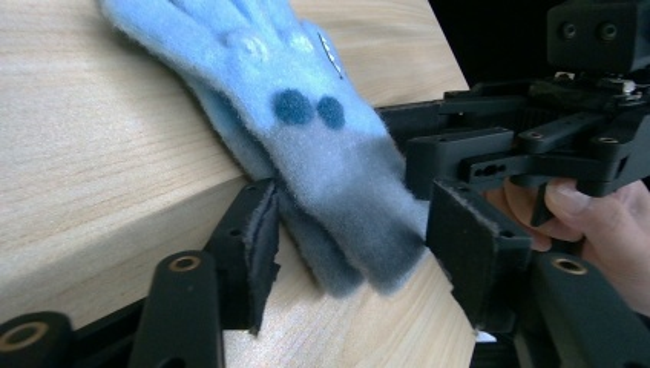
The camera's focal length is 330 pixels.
Query: i need the depth for the surface at 111,128
Result: around 9 cm
Query: The surface at 411,328 is how far from the camera?
Result: around 15 cm
Query: Which one's nearer, the surface at 269,83 or the surface at 589,19?
Result: the surface at 269,83
Query: Can you tell how far the surface at 36,51 is from the camera?
Result: around 8 cm
Query: From where this photo was taken, how far away is the surface at 453,335?
Result: around 18 cm
Query: What's the depth to the surface at 552,112?
Result: around 16 cm
Query: how far is the surface at 552,112 from the surface at 111,128 in real life
Result: around 19 cm
